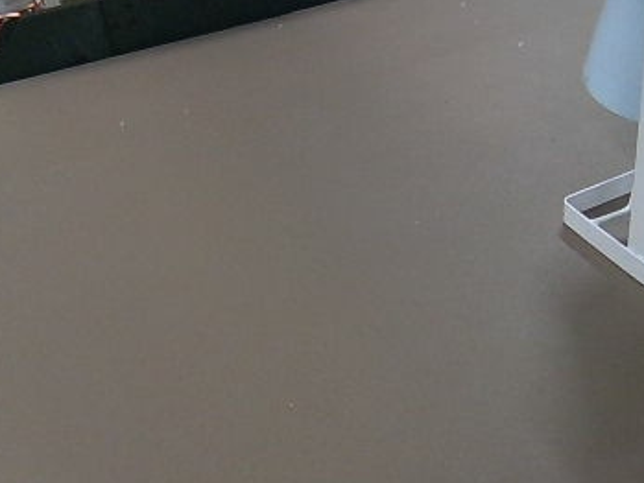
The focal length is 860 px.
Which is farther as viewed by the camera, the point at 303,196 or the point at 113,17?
the point at 113,17

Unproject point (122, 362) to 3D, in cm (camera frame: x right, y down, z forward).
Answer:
(-9.7, 5.9, 43.0)

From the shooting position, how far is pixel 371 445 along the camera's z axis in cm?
36.3

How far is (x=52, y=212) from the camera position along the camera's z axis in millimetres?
553

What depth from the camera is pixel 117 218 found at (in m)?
0.54

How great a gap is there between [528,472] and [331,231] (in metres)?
0.20

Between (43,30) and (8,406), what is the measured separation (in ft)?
1.31

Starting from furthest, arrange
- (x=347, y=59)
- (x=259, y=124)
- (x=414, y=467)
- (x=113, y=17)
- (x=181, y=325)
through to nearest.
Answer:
(x=113, y=17) → (x=347, y=59) → (x=259, y=124) → (x=181, y=325) → (x=414, y=467)

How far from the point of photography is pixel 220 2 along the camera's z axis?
75.7 cm

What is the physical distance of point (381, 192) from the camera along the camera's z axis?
1.703ft

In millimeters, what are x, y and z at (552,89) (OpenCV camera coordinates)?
(162, -107, 592)

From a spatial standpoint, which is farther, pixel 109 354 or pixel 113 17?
pixel 113 17

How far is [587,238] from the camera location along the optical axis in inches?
17.75

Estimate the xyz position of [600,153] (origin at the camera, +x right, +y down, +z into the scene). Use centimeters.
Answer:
(17.2, -5.4, 51.8)

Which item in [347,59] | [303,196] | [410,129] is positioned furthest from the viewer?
[347,59]

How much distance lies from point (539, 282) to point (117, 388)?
0.21 m

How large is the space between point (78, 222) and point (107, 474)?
208mm

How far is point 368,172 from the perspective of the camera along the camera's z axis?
1.767ft

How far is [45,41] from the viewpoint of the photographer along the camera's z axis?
72.4cm

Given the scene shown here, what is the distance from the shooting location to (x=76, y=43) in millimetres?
733

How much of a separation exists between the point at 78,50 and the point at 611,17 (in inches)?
19.01

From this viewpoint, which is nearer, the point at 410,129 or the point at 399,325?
the point at 399,325

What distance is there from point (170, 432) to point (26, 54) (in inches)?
17.56
